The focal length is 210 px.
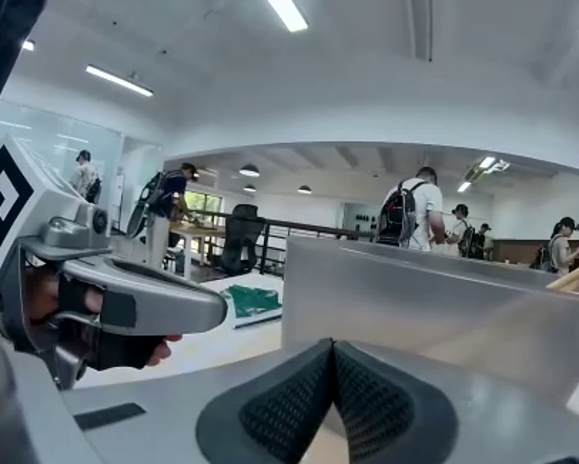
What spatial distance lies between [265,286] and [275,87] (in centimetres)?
372.6

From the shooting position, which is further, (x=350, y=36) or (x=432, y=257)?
(x=350, y=36)

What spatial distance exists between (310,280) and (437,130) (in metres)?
2.890

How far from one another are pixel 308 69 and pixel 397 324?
4002 mm

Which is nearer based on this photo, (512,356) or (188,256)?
(512,356)

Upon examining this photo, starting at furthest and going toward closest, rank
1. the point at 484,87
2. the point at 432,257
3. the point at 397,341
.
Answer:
the point at 484,87
the point at 432,257
the point at 397,341

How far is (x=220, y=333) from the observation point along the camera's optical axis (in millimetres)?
474

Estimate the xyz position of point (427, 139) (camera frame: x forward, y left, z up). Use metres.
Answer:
(2.180, -1.652, 1.167)

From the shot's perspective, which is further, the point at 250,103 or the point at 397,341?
the point at 250,103

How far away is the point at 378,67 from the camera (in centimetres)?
247.7

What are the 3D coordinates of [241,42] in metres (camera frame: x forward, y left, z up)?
(2.925, 0.919, 3.103)

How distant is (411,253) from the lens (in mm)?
357

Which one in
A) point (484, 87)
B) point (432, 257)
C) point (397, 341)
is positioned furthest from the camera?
point (484, 87)

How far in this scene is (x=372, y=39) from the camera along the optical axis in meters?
2.249

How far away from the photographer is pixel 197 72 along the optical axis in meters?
3.809

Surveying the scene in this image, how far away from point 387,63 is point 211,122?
11.741ft

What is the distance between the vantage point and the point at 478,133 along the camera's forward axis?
1.834 m

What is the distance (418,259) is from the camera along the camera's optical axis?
0.347 meters

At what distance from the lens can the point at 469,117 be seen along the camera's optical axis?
188.3 centimetres

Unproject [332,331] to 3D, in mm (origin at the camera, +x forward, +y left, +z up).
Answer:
(215, -44, -107)

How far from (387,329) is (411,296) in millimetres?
40

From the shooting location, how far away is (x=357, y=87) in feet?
8.787

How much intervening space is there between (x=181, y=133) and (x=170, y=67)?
5.205ft
